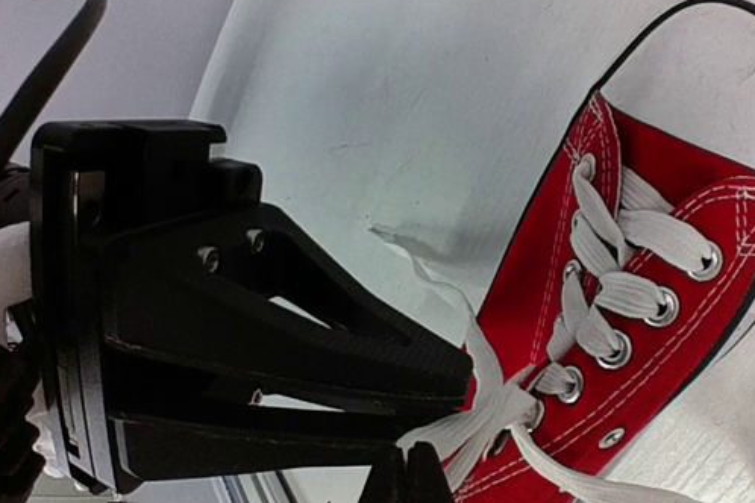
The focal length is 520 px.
Q: How far from the camera would you say the shoe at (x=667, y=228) is? Give it in inches.
A: 5
Q: right shift needed to reach the shoe? (yes/no)
A: Yes
Q: up/down in my cam frame to face the shoe
A: up
